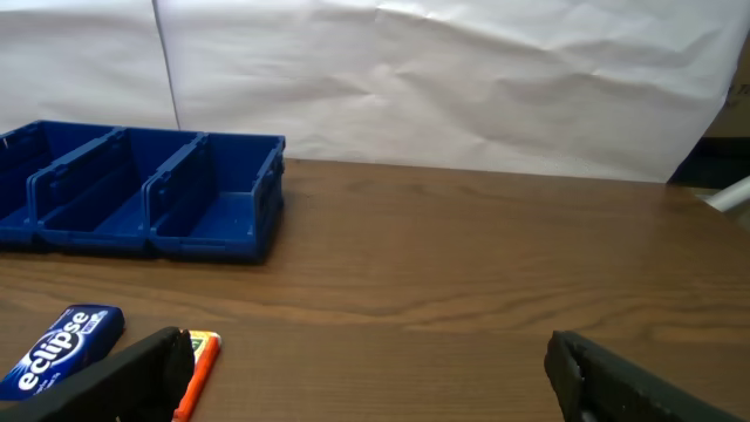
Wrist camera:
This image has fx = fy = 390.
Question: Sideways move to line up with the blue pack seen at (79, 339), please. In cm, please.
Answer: Left: 20.3 centimetres

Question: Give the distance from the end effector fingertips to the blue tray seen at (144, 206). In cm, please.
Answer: About 31.7 centimetres

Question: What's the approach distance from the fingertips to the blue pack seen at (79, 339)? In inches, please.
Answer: About 4.4 inches

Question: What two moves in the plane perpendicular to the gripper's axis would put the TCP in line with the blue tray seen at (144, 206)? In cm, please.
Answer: Left: 20.8 centimetres / down: 8.1 centimetres

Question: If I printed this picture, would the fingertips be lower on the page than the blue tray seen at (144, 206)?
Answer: Yes

